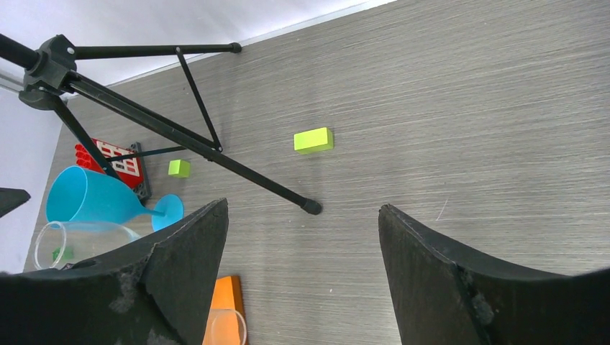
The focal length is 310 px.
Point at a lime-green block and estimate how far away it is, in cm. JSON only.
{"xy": [312, 140], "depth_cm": 43.0}
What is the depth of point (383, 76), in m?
0.44
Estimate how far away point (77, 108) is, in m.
0.77
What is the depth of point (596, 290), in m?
0.04
